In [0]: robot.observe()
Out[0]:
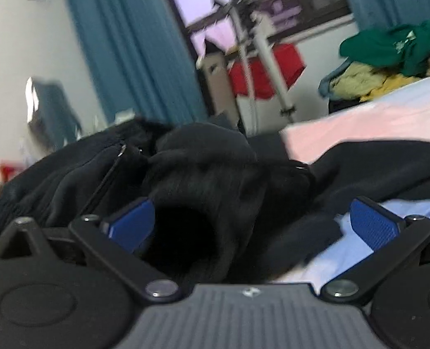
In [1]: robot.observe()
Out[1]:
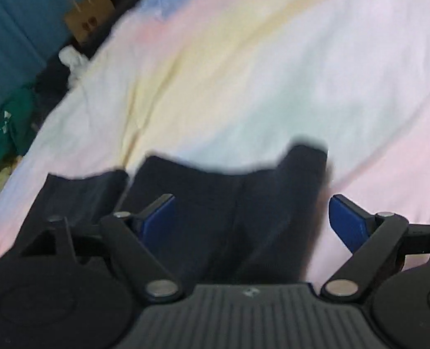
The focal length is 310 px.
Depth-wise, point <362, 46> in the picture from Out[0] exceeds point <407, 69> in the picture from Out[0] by 0.7 feet.
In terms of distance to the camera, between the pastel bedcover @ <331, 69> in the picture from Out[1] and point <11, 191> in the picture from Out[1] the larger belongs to point <11, 191> in the picture from Out[1].
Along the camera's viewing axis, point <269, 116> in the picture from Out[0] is 5.8 feet out.
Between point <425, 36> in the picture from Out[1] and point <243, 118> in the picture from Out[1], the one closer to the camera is point <425, 36> in the picture from Out[1].
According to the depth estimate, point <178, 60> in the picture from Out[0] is 6.8 feet from the camera.
